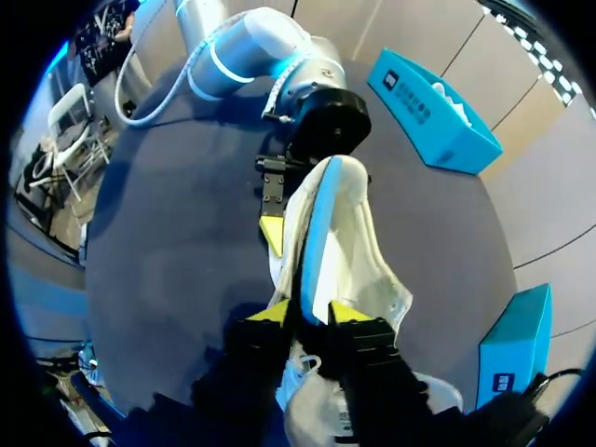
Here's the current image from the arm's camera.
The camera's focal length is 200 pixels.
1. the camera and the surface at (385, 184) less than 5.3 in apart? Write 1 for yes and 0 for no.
0
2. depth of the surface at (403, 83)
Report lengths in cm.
35.0 cm
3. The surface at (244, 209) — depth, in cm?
22.9 cm
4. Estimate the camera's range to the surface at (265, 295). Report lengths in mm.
199 mm
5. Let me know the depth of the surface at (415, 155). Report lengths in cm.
36.8 cm
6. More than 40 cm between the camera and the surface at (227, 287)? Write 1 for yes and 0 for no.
0
